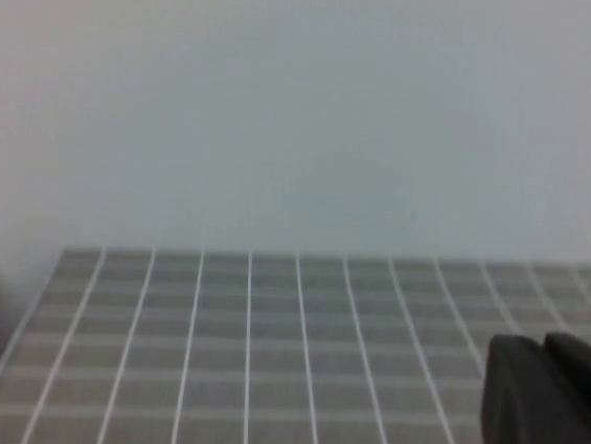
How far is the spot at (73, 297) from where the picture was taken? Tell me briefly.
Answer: Maybe 49.1 cm.
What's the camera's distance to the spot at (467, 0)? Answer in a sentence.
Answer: It's 46.9 cm away.
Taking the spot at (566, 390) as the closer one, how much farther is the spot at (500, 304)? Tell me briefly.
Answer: Estimated 44.5 cm.
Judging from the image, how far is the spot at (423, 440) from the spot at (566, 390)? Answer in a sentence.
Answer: My estimate is 33.9 cm.
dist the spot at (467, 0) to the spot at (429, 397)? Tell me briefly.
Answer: Around 28.7 cm, point to point.
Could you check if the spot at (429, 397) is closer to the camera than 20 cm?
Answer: No.
